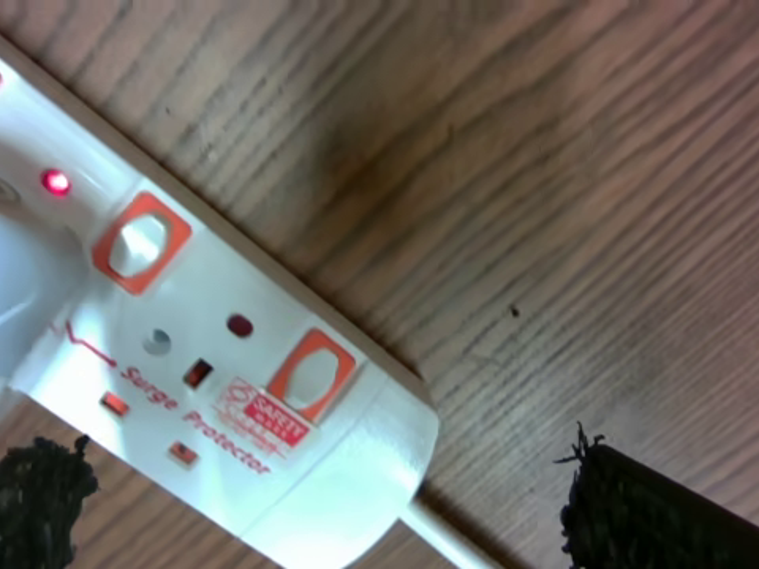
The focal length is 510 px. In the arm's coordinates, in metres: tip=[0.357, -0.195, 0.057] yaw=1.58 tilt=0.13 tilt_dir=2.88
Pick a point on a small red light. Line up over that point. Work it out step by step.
Small red light: at (59, 184)
Going straight down, the gripper lands at: (325, 365)
Gap right in the picture ~ -0.064 m
Gap up in the picture ~ 0.047 m
Picture right, in the arm's axes = (cos(yaw), sin(yaw)) = (cos(1.58), sin(1.58)) = (-0.009, 1.000)
Picture up, in the arm's axes = (-sin(yaw), cos(yaw)) = (-1.000, -0.009)
Move = gap right * picture right + gap up * picture up = -0.064 * (-0.009, 1.000) + 0.047 * (-1.000, -0.009) = (-0.046, -0.064) m
Goal = tip + move = (0.357, -0.195) + (-0.046, -0.064) = (0.311, -0.259) m
Distance to move = sqrt((-0.046)**2 + (-0.064)**2) = 0.079 m
Lined up already (within 0.02 m)? 0.079 >= 0.02, so no
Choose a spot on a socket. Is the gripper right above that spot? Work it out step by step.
Socket: at (239, 380)
Going straight down, the gripper lands at: (325, 365)
Gap right in the picture ~ -0.023 m
Gap up in the picture ~ -0.003 m
Picture right, in the arm's axes = (cos(yaw), sin(yaw)) = (cos(1.58), sin(1.58)) = (-0.009, 1.000)
Picture up, in the arm's axes = (-sin(yaw), cos(yaw)) = (-1.000, -0.009)
Move = gap right * picture right + gap up * picture up = -0.023 * (-0.009, 1.000) + (-0.003) * (-1.000, -0.009) = (0.003, -0.023) m
Goal = tip + move = (0.357, -0.195) + (0.003, -0.023) = (0.360, -0.218) m
Distance to move = sqrt(0.003**2 + (-0.023)**2) = 0.023 m
Lined up (within 0.02 m)? 0.023 >= 0.02, so no
